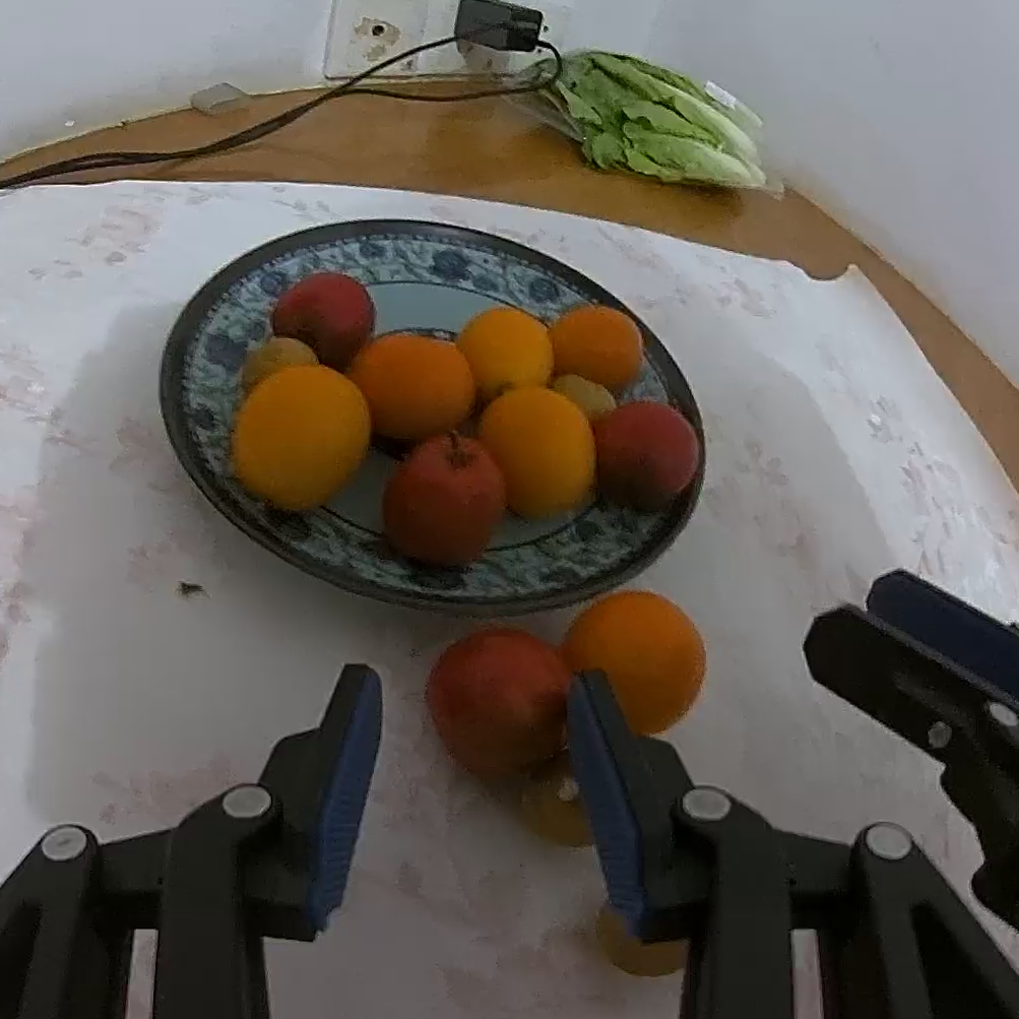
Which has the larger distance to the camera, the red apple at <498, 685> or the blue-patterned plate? The blue-patterned plate.
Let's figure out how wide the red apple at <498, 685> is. 3.0 centimeters.
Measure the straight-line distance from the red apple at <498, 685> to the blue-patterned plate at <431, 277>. 17.3 centimeters.
